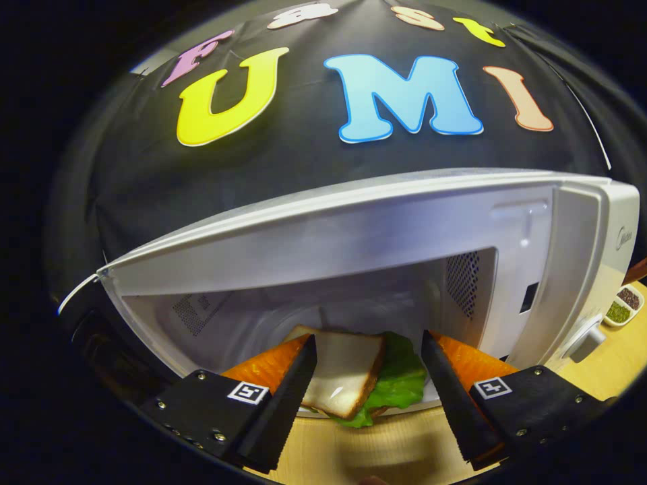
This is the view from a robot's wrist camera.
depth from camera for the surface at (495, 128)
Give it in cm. The depth is 32.0 centimetres.
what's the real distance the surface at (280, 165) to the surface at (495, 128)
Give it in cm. roughly 50.6 centimetres
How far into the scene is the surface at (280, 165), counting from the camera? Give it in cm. Looks like 40.5 centimetres.
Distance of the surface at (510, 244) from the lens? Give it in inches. Looks like 2.5 inches.
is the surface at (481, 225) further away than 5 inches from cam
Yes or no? no
